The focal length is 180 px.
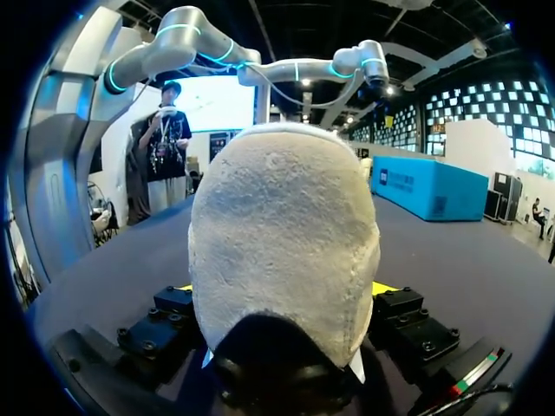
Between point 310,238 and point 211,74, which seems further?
point 211,74

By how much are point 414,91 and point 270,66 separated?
258.90 inches

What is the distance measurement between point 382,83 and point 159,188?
161.6 cm

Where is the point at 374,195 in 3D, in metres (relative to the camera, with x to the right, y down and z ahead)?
(0.297, -0.063, 0.592)

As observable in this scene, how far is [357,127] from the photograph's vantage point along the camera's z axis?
564.1 cm

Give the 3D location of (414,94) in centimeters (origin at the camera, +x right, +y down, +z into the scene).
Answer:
(427.7, -407.3, 417.7)

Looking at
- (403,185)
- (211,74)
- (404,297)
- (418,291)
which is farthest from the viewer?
(211,74)

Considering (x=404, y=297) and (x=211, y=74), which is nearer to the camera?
(x=404, y=297)

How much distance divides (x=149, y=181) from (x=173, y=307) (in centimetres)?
158.6

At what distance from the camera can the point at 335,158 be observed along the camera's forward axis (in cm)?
4.9

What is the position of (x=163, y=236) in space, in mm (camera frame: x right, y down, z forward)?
(-211, 38, 251)

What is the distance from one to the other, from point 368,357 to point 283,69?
2.681ft

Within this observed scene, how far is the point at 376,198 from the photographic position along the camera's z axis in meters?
0.546

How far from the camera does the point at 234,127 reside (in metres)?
1.707

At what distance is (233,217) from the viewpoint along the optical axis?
0.049 m

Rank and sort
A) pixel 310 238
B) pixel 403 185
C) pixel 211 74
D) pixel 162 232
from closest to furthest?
pixel 310 238 → pixel 162 232 → pixel 403 185 → pixel 211 74

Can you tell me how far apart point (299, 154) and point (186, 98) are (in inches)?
82.92

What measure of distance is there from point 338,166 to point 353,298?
3.8 cm

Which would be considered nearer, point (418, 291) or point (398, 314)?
point (398, 314)

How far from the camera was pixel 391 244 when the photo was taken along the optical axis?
24.2cm

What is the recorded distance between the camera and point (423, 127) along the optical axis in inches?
172.83

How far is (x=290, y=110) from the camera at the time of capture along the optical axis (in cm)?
535.4

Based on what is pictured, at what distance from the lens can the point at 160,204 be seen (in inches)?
49.42
